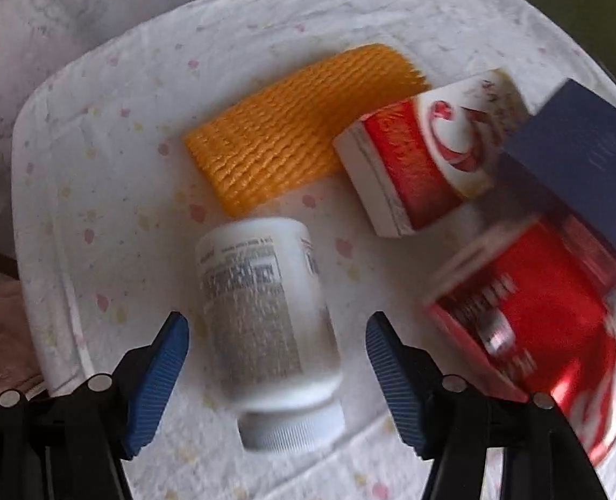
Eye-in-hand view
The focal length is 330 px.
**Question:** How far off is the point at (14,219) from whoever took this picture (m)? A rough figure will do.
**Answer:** Somewhere near 0.16 meters.

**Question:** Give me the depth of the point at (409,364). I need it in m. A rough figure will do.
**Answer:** It's about 0.09 meters away.

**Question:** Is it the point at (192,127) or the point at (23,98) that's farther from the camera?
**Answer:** It would be the point at (23,98).

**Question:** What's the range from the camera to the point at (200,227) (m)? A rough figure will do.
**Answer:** That's 0.16 meters.

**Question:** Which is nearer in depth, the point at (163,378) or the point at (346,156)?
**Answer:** The point at (163,378), it seems.

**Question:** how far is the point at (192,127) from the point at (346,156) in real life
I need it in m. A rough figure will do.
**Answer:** roughly 0.10 meters

